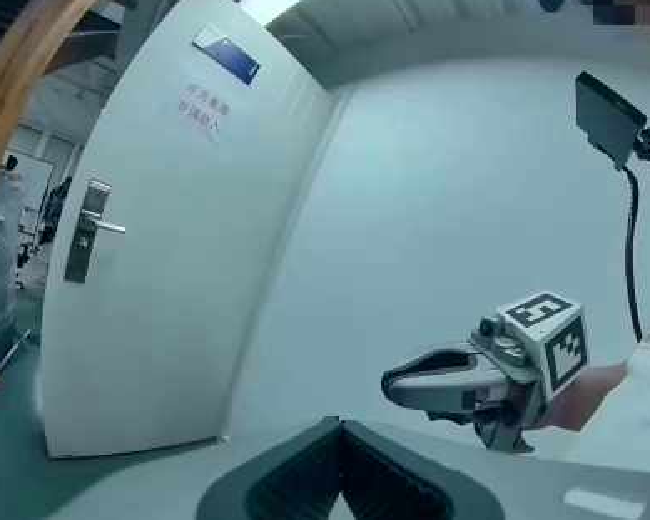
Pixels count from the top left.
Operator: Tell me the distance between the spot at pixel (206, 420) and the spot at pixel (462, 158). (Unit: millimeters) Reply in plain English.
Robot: A string stretched from the spot at pixel (206, 420) to the spot at pixel (462, 158) would measure 1645 millimeters.
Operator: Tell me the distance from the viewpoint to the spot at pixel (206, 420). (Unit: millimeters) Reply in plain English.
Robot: The spot at pixel (206, 420) lies at roughly 1079 millimeters from the camera.
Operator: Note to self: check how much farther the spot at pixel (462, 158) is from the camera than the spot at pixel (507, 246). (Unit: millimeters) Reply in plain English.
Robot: The additional distance from the camera to the spot at pixel (462, 158), beyond the spot at pixel (507, 246), is 150 millimeters.
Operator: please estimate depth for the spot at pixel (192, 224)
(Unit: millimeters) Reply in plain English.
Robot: The camera is separated from the spot at pixel (192, 224) by 912 millimeters.
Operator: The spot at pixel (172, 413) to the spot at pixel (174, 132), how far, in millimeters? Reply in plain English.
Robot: Going straight from the spot at pixel (172, 413) to the spot at pixel (174, 132) covers 1177 millimeters.
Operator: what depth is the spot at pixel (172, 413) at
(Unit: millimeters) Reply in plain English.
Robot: As far as I can tell, the spot at pixel (172, 413) is 945 millimeters from the camera.
